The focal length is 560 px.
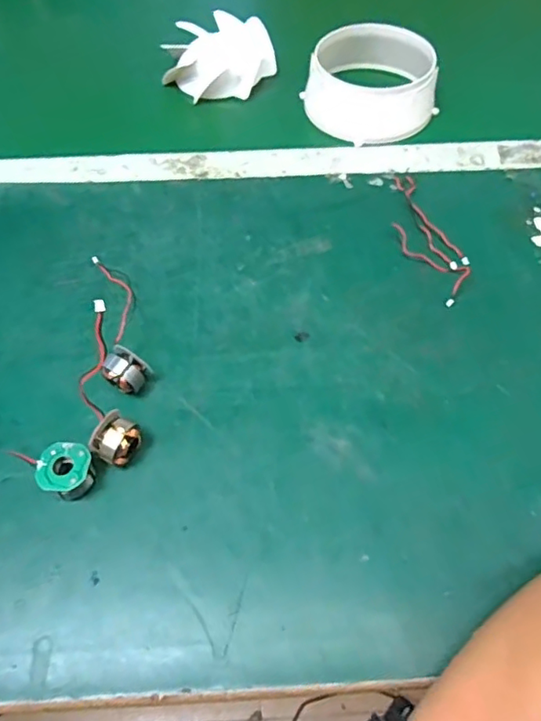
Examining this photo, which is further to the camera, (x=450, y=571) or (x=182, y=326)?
(x=182, y=326)

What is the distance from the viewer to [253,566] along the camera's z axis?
319 millimetres

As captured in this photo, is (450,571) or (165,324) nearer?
(450,571)

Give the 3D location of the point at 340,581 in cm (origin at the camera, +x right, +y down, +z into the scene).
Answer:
(3.9, 12.4, 31.3)

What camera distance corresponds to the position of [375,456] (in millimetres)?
355

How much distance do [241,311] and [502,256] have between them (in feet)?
0.698

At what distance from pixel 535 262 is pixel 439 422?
17.4 cm

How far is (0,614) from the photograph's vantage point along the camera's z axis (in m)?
0.304

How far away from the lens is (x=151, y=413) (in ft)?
1.209

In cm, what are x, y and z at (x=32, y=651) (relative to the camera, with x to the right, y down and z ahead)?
(-12.5, 15.4, 29.4)

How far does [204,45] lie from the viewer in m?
0.564

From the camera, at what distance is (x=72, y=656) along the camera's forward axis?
295mm

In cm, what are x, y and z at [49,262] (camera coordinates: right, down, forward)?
(-17.6, -7.8, 44.4)

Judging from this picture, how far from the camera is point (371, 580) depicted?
31.2cm

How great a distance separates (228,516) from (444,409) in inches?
6.25

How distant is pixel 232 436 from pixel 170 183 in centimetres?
25.4

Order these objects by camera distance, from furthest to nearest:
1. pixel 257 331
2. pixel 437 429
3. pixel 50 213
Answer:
pixel 50 213 → pixel 257 331 → pixel 437 429

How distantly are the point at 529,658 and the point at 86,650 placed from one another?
21.9 centimetres

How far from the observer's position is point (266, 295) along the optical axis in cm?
42.6

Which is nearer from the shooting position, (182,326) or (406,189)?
(182,326)

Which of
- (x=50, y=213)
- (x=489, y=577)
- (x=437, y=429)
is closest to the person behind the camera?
(x=489, y=577)

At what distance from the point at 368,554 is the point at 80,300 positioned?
275 mm

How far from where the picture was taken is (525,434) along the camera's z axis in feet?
1.181
